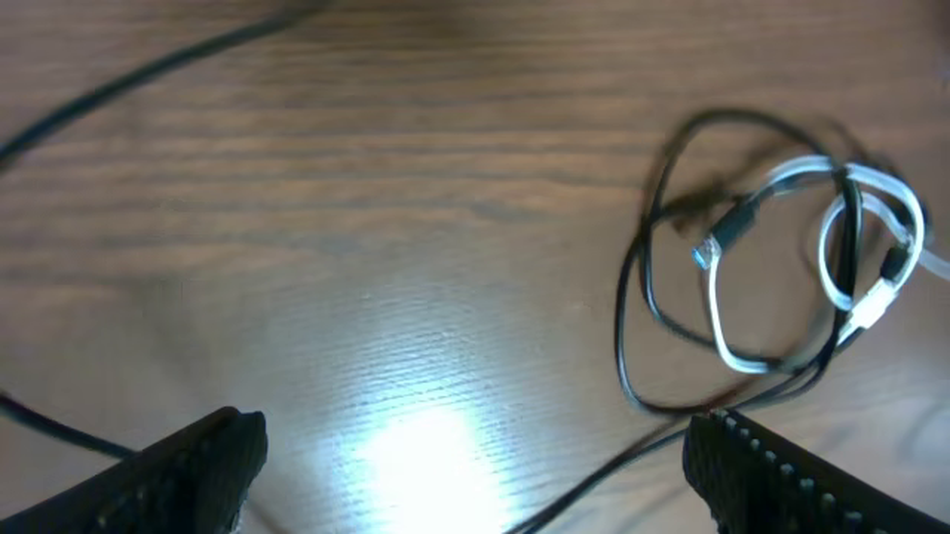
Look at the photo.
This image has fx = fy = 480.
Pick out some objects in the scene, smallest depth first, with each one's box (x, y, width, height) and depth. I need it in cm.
- black cable: [0, 392, 137, 68]; 21.6 cm
- white cable: [769, 156, 156, 141]; 29.6 cm
- white cable: [707, 251, 62, 123]; 29.7 cm
- white cable: [818, 191, 93, 121]; 30.2 cm
- black cable: [506, 110, 355, 424]; 31.1 cm

